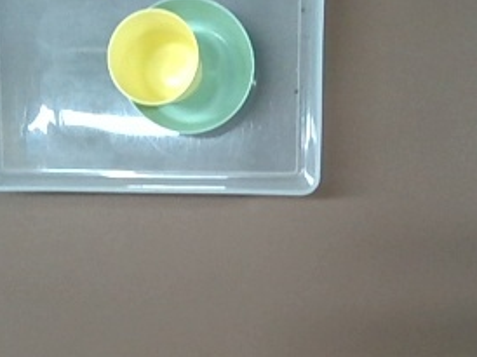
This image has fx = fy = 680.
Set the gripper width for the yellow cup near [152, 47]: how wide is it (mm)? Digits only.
72
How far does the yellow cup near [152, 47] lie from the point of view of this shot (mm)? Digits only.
549
